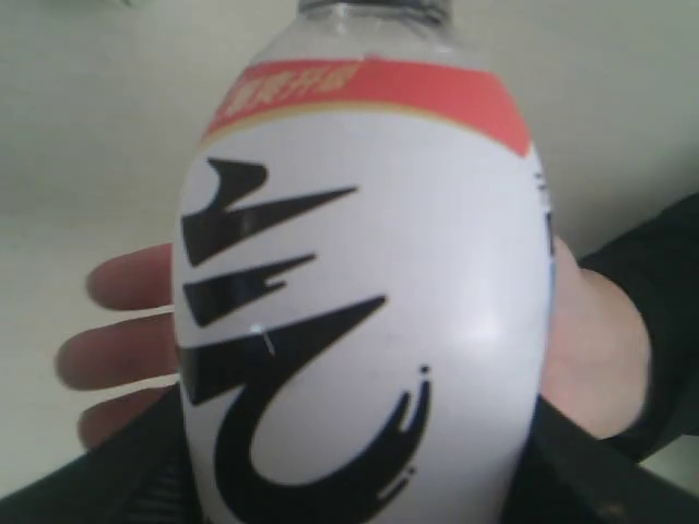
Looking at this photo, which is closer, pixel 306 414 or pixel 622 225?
pixel 306 414

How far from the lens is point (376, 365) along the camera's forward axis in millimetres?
62

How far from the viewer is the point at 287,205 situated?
2.55 inches

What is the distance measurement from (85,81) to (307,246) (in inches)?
10.98

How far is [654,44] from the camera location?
35.7cm

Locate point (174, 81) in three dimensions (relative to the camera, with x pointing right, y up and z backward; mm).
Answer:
(-96, 89, -300)

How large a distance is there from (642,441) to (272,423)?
0.21m

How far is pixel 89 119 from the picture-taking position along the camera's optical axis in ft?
0.96

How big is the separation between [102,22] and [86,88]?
0.119 ft

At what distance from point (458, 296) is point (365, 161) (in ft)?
0.07

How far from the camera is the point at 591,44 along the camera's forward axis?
348 mm

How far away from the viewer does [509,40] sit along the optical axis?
337 millimetres

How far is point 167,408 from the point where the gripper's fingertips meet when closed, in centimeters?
4.7

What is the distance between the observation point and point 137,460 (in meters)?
0.07

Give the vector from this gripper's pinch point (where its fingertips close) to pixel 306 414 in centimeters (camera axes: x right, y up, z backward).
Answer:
(-0.4, 1.2, 5.7)

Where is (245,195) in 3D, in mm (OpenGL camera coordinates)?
(-13, 6, -67)

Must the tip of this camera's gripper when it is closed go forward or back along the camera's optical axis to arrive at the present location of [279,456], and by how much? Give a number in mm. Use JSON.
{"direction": "back", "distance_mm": 56}

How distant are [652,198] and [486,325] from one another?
0.36 metres

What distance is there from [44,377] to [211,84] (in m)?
0.19

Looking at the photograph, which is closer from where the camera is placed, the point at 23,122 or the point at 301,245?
the point at 301,245

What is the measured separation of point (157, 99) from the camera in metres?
0.30

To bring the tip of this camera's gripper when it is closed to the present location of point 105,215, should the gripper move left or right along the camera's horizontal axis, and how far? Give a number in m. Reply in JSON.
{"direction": "left", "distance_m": 0.133}

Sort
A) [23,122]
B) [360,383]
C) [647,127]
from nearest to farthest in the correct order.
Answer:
[360,383], [23,122], [647,127]

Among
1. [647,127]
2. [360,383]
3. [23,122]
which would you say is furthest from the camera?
[647,127]

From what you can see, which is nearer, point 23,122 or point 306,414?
point 306,414

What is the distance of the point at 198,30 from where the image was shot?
30.0 cm

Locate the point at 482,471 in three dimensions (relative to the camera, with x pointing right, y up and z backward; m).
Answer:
(0.017, -0.029, -0.068)
